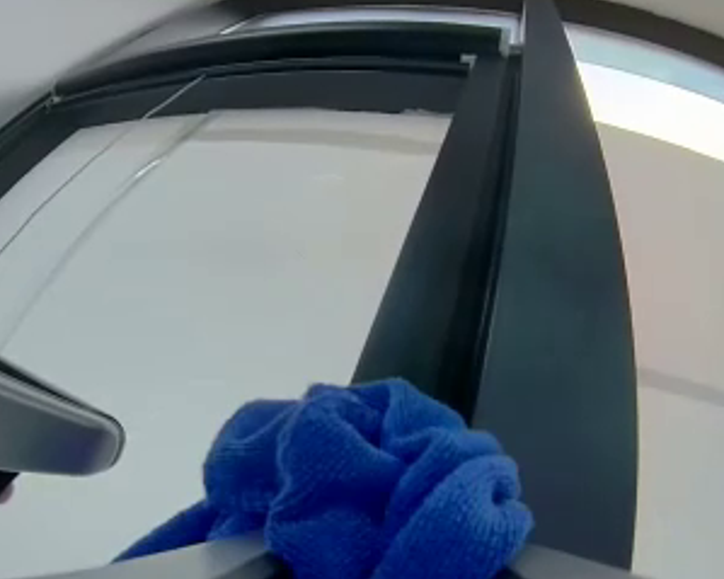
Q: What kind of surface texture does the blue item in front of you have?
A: Soft, fuzzy, finely looped fabric
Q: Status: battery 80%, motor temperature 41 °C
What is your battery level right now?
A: My battery level is 80%.
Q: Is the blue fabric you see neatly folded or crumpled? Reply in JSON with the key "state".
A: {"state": "crumpled"}
Q: Checking: how far is the spot at column 553, row 144 from my camera right now?
A: 22.3 centimeters
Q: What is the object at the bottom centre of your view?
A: A blue cloth
Q: Is the cloth at column 388, row 507 less than 4 centimeters away from where the picture was taken? Answer yes or no.
A: No
